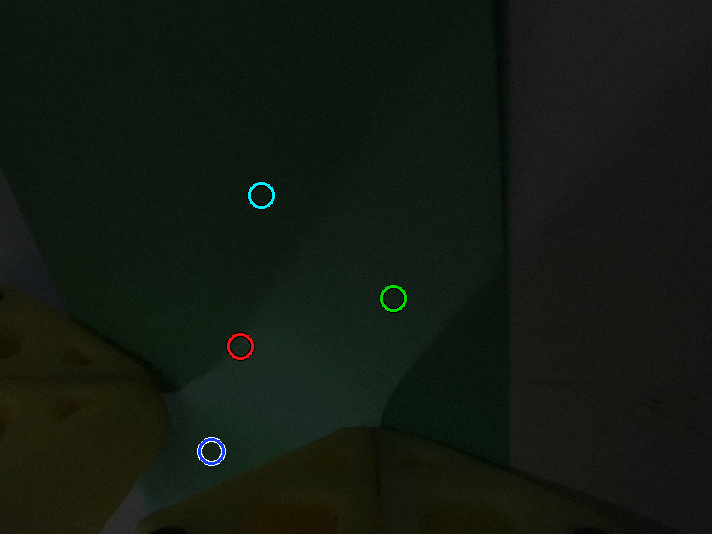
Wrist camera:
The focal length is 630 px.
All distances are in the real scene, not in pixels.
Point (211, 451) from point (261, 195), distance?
7.2 centimeters.

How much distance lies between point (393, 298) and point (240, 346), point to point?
3.9 centimeters.

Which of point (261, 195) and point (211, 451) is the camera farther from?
Point (211, 451).

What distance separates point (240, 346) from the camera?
10.6 centimeters.

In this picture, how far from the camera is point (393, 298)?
7.6 centimeters.

